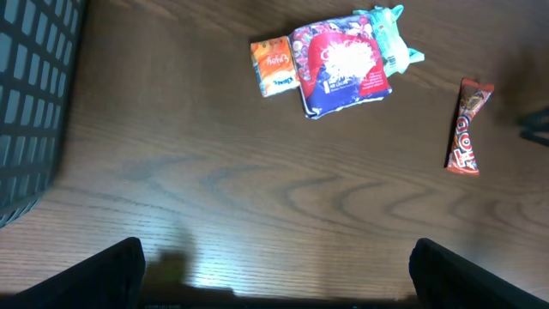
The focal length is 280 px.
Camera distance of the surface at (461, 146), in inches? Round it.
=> About 20in from the camera.
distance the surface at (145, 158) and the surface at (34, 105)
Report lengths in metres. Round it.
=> Straight line: 0.14m.
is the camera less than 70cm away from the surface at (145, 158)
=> Yes
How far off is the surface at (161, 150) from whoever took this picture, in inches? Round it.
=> It's 15in away.
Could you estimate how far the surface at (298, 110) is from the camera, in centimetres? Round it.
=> Around 43cm.
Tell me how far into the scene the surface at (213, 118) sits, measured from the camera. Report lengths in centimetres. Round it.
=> The depth is 40cm.
